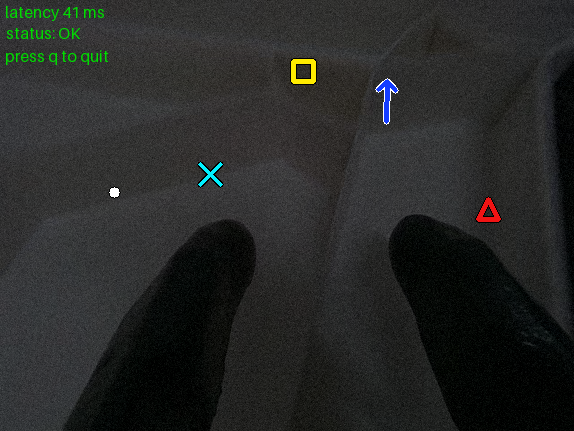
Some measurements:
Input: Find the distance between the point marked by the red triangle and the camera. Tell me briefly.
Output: Roughly 12.0 cm.
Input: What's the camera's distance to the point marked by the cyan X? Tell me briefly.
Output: Roughly 14.7 cm from the viewpoint.
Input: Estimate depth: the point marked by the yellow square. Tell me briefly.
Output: Around 14.2 cm.
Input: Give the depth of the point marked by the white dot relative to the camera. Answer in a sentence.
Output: That's 15.9 cm.
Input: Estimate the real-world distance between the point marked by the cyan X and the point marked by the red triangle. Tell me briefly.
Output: About 10.2 cm apart.
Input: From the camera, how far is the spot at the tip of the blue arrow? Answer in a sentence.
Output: The depth is 13.8 cm.
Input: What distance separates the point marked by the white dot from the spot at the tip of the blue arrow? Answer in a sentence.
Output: That's roughly 12.3 cm.
